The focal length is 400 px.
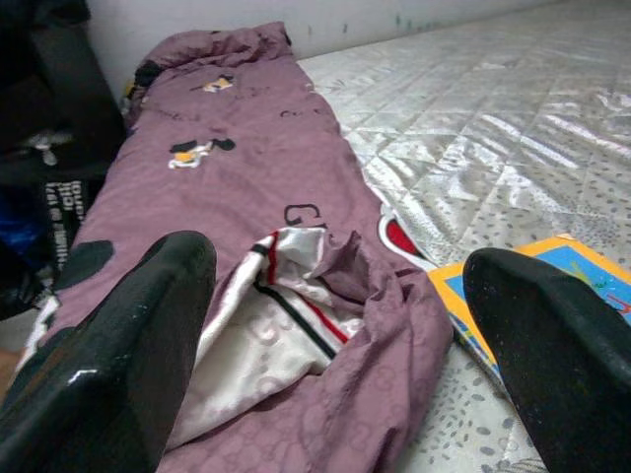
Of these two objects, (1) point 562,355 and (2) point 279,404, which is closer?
(1) point 562,355

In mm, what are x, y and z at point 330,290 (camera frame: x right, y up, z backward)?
(10, -43, -311)

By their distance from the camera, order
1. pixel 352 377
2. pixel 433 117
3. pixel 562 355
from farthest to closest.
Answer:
pixel 433 117 > pixel 352 377 > pixel 562 355

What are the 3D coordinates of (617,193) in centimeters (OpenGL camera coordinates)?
(33.1, 4.5, -43.9)

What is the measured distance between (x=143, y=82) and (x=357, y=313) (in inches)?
45.89

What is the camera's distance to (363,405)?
0.227 metres

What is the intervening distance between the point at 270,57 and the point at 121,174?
690mm

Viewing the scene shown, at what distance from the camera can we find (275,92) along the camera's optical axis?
36.19 inches

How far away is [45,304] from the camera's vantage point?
44.1 cm

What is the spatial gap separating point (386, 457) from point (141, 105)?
1.208 m

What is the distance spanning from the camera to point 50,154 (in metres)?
1.002

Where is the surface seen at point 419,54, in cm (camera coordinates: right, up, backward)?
(28.3, 50.0, -111.0)

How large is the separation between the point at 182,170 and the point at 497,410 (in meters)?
0.562

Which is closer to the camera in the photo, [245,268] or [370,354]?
[370,354]

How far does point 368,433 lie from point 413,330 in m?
0.073

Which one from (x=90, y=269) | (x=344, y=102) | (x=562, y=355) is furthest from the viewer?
(x=344, y=102)

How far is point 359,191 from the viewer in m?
0.465

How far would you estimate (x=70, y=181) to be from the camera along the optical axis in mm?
970

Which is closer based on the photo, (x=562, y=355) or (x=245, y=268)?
(x=562, y=355)

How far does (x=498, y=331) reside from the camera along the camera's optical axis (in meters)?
0.086

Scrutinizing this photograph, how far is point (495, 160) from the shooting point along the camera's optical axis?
0.548m

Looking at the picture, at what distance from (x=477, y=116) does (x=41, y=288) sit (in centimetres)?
121.7

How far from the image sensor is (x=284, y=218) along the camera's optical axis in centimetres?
45.7
